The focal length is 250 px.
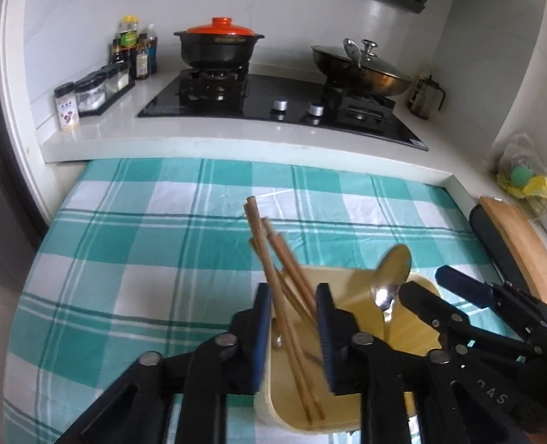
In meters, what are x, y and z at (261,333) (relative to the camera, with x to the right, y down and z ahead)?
(-0.005, 0.042, 0.090)

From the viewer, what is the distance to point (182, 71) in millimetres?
576

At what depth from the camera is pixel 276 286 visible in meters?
0.17

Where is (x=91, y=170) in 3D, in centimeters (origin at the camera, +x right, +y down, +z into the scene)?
(-38.3, -10.8, 42.4)

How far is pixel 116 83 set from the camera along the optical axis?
1.827ft

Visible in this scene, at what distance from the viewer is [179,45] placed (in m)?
0.74

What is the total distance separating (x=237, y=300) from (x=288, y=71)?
2.894 ft

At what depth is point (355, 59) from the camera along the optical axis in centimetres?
44.5

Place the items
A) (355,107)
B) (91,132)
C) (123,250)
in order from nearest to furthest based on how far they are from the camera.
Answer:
(123,250)
(91,132)
(355,107)

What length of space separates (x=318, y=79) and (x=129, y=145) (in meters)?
0.77

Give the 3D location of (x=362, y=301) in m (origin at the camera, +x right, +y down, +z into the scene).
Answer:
(0.081, 0.073, 0.213)

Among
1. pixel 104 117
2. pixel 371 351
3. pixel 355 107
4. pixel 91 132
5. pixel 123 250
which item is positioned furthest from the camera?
pixel 355 107

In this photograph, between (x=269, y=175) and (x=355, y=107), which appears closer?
(x=269, y=175)

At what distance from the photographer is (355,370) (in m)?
0.07

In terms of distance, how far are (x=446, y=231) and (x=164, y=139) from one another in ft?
1.99

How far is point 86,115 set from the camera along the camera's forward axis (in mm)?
478

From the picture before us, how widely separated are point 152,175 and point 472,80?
1049 millimetres

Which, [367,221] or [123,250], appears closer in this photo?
[123,250]

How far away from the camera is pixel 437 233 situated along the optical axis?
1.450 feet

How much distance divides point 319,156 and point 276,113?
164mm

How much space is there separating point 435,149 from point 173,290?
761 mm

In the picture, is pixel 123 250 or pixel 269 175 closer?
pixel 123 250

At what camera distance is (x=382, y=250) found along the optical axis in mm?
390
